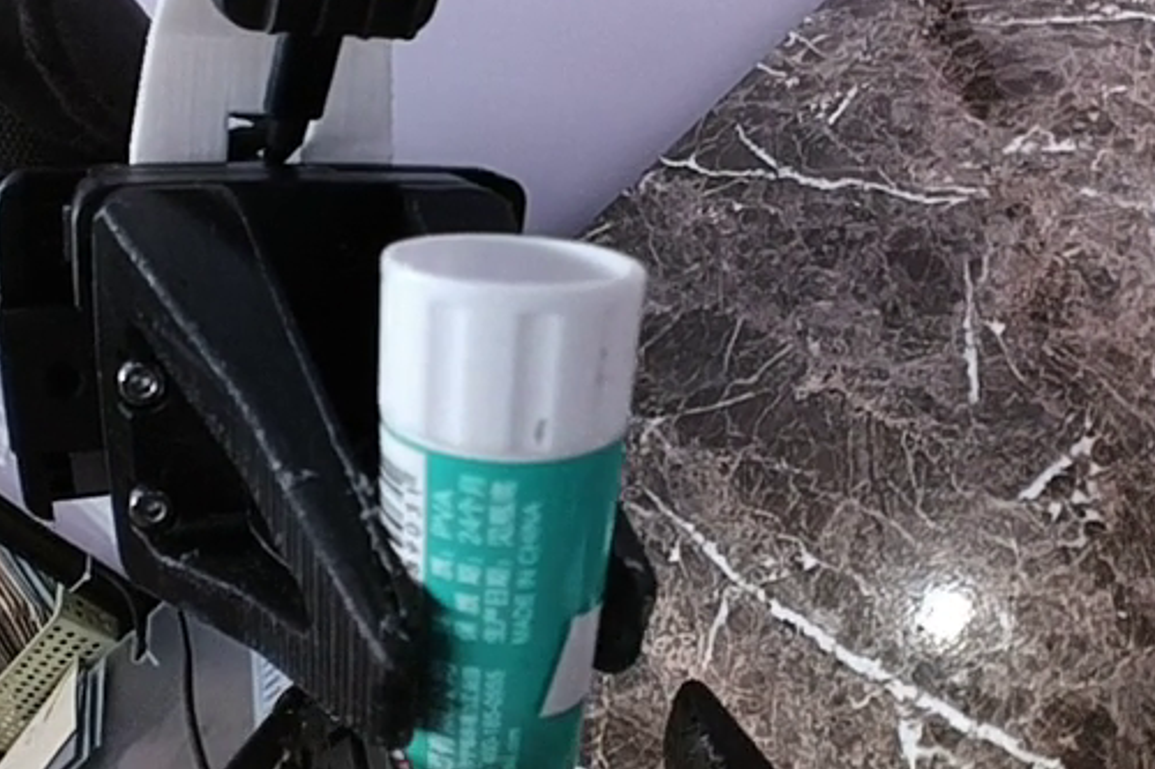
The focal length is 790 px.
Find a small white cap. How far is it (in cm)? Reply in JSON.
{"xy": [507, 329], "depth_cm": 6.0}
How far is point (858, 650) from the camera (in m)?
0.27
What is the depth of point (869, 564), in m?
0.29
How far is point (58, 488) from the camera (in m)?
0.13
